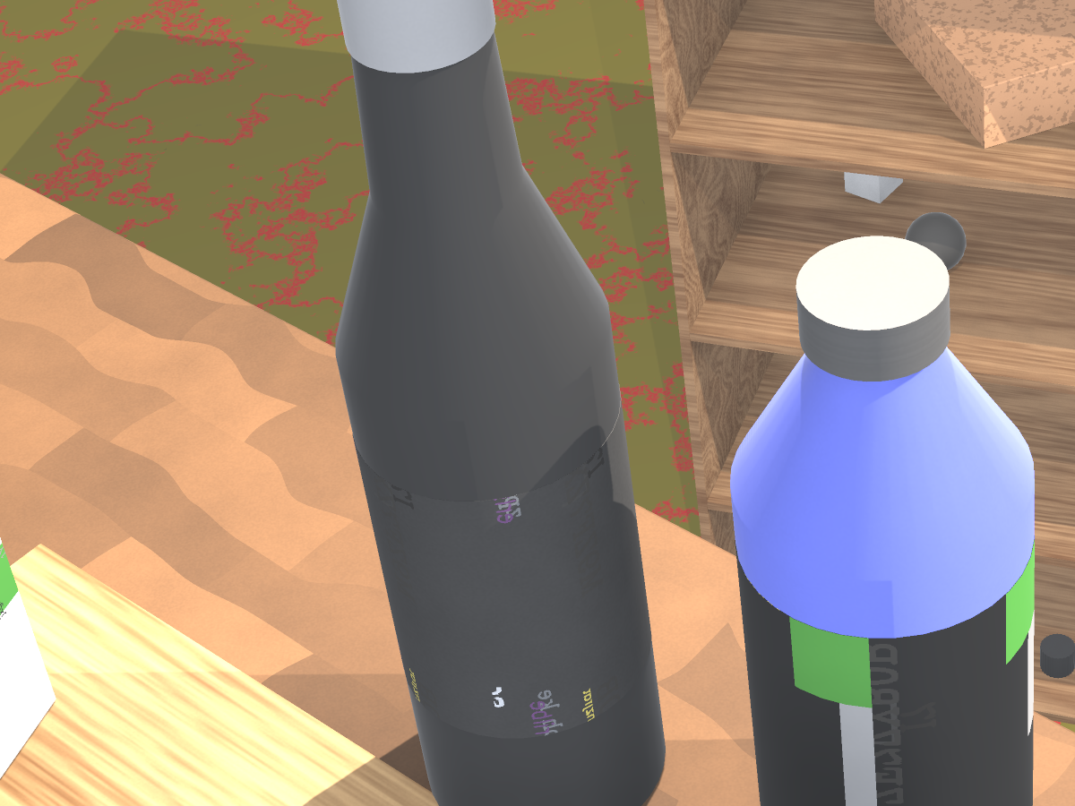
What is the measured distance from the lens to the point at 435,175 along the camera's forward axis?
20.39 inches

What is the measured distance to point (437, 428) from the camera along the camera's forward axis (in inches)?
21.37

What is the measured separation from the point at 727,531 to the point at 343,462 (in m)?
1.129

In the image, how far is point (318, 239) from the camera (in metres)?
2.352

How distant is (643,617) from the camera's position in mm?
610

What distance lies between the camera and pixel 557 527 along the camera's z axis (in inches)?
22.23

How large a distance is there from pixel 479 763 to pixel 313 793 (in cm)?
5.9

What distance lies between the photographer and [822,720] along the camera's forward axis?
555mm

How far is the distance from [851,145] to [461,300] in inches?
42.30

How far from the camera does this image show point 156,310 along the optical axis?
814 mm

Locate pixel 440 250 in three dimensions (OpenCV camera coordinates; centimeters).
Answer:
(-2.0, -3.1, 52.7)

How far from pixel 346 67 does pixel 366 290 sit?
6.733 feet

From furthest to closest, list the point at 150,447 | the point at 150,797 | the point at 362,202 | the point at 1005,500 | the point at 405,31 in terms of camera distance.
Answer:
1. the point at 362,202
2. the point at 150,447
3. the point at 150,797
4. the point at 1005,500
5. the point at 405,31

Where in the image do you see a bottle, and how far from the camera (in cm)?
(886,553), 52.1 cm

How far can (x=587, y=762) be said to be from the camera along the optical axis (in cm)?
61.3

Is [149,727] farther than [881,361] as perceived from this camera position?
Yes

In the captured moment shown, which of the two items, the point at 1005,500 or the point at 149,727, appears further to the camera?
the point at 149,727

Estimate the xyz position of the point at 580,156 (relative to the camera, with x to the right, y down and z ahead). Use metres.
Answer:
(0.040, -0.228, 2.402)
